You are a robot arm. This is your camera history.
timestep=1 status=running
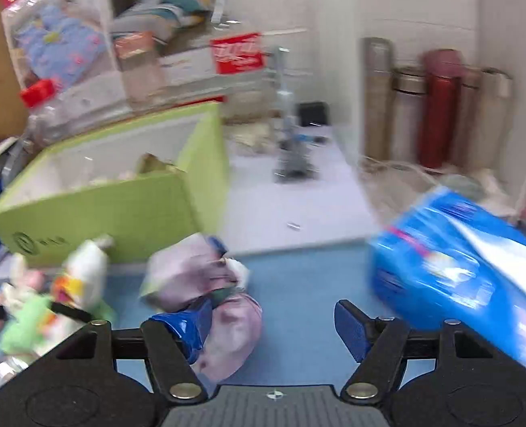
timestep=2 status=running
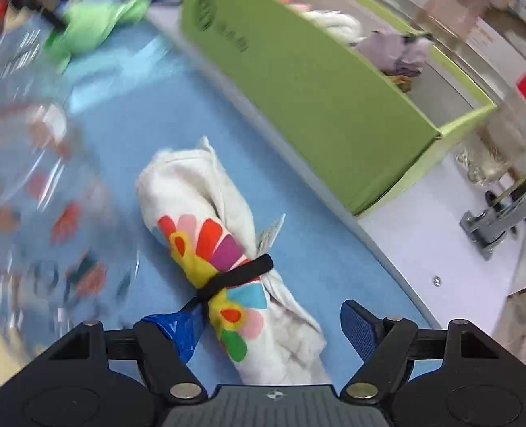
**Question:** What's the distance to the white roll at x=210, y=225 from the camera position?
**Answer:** Around 14.3 centimetres.

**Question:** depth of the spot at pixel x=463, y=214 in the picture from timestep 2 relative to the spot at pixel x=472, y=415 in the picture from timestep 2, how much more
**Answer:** Around 20.6 centimetres.

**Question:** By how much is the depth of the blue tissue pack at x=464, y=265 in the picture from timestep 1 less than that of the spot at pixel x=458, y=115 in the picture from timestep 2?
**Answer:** 7.5 centimetres.

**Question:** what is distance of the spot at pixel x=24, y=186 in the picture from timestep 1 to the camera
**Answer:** Around 31.1 centimetres.

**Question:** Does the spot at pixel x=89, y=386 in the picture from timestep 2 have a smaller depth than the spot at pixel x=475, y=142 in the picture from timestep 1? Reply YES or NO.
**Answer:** YES.

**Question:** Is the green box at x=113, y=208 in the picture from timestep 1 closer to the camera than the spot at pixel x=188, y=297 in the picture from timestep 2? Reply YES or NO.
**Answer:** NO.

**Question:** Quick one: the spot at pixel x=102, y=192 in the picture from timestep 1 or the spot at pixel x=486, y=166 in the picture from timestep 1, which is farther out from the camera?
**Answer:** The spot at pixel x=486, y=166 in the picture from timestep 1.

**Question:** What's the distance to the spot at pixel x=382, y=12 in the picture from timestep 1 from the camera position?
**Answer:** Around 38.7 centimetres.

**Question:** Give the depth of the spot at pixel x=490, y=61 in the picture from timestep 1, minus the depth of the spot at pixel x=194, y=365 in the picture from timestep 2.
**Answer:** 22.8 centimetres.

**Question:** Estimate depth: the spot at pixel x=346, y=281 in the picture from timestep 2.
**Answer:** Around 19.2 centimetres.

